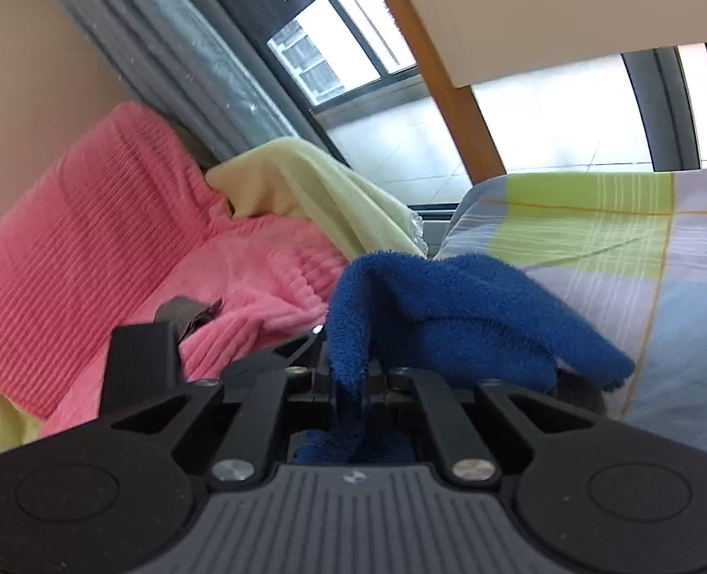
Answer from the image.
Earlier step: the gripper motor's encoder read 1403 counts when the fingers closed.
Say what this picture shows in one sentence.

A black gripper is at a fluffy blue cloth above a bed-like surface with checked fabric, with a ribbed pink cover to the left and windows behind.

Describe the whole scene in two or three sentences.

The view is tilted, with a black gripper at the bottom and a fluffy blue cloth between its fingers. A ribbed pink cover and a pale yellow fabric lie to the left, and a checked fabric in green, grey and blue is on the right. Behind them are a grey curtain, dark-framed windows and a pale tiled floor.

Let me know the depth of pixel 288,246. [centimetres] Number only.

70.0

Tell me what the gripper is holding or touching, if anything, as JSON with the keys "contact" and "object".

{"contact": true, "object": "fluffy blue cloth"}

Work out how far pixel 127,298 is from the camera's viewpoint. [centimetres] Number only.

96.5

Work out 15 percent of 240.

It is 36.

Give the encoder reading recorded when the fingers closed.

The encoder read 1403 counts.

